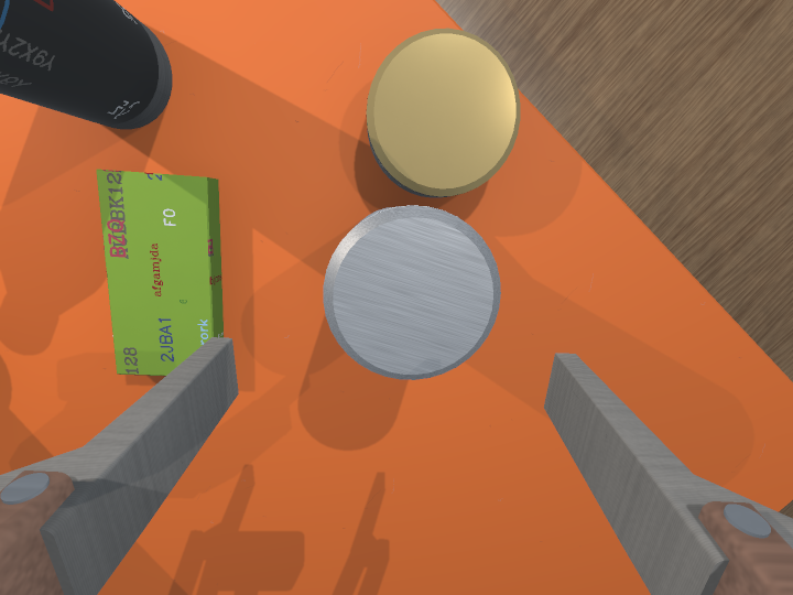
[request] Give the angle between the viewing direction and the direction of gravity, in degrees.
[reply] 13
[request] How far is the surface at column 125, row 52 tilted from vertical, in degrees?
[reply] 0
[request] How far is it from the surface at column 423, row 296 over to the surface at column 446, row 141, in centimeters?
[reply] 11.2
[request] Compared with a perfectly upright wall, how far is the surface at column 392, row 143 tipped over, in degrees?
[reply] 90
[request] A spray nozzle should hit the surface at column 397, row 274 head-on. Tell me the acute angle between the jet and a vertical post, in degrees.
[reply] 0
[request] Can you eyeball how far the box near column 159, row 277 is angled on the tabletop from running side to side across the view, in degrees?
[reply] 86
